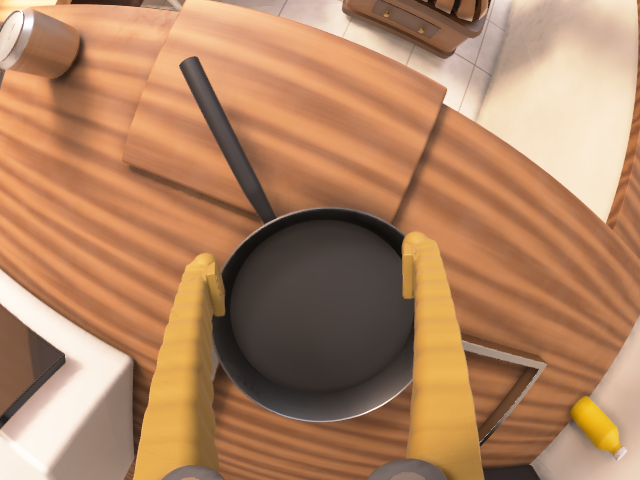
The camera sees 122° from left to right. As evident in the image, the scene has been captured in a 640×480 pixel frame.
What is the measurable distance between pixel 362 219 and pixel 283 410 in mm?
248

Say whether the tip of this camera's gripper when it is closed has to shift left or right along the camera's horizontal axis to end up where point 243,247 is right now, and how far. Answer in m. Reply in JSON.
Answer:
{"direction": "left", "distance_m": 0.072}

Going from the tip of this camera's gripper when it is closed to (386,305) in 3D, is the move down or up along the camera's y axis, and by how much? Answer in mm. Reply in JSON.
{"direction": "down", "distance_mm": 61}

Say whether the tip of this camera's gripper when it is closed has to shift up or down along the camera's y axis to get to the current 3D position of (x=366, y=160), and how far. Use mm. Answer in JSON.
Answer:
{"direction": "up", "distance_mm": 113}

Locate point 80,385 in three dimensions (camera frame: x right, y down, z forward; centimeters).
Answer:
(-34.9, 21.2, 30.4)

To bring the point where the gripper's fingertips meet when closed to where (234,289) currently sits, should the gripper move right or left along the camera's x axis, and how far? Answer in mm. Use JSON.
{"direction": "left", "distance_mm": 95}

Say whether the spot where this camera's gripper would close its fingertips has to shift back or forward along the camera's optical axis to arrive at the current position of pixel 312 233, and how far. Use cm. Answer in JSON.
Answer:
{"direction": "forward", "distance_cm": 11.5}

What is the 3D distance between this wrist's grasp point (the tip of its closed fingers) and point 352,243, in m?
0.129

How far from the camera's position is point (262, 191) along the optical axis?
288mm

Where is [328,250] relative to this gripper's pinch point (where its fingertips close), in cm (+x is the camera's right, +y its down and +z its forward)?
(1.7, -0.9, 11.8)

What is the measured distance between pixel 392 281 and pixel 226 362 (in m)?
0.221

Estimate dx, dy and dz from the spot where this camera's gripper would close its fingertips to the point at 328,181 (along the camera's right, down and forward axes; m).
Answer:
(0.017, -0.088, 0.108)

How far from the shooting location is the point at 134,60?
1.003 feet

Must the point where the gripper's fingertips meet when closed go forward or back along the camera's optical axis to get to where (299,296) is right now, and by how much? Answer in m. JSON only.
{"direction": "forward", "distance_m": 0.120}

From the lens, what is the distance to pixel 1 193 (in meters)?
0.341

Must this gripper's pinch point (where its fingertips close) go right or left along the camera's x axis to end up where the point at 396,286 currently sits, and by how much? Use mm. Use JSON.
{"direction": "right", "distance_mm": 102}

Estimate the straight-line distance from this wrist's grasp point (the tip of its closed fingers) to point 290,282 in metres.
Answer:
0.124

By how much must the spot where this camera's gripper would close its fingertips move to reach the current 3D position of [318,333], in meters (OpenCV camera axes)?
(0.005, 0.094, 0.127)

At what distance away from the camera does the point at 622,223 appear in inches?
15.57

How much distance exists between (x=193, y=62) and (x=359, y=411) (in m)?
0.438
